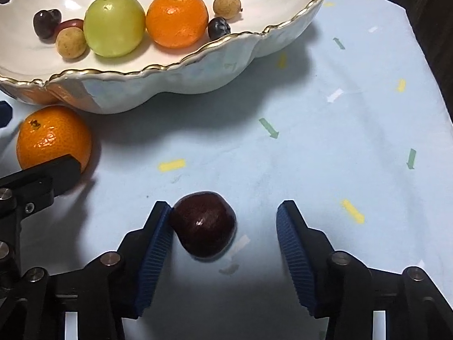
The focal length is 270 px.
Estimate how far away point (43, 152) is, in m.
0.115
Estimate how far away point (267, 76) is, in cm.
17.7
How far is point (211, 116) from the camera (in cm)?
15.9
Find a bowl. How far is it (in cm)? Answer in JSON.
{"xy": [176, 86], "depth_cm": 12.2}
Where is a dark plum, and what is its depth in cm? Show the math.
Position in the image: (204, 226)
Edges: (180, 243), (229, 204)
Size in the image = √((229 − 180)² + (243 − 204)²) = 63 px
Real size ≈ 2.7 cm
Depth = focal length × real size / size in the image = 270 × 2.7 / 63 = 11.6 cm
